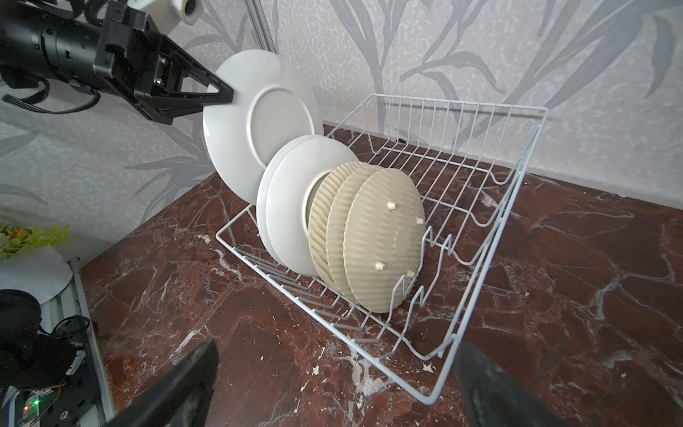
is the white plate at (271, 113) left of the jaws
(yes/no)
Answer: yes
How far should the end effector advance along its axis to be level with the white plate at (271, 113) (cm)? Leave out the unit.
Answer: 27.9
